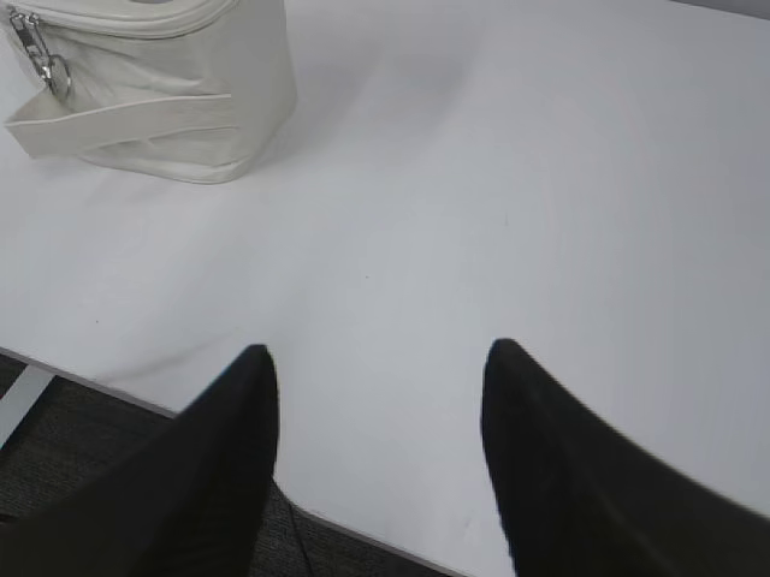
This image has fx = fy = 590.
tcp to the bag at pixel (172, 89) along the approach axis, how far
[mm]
Around 284mm forward.

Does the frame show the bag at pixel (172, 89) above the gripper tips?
Yes.

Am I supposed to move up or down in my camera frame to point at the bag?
The gripper should go up.

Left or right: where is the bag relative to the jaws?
Pretty sure it's left.

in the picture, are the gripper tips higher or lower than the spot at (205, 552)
In the picture, the gripper tips appear higher than the spot at (205, 552).

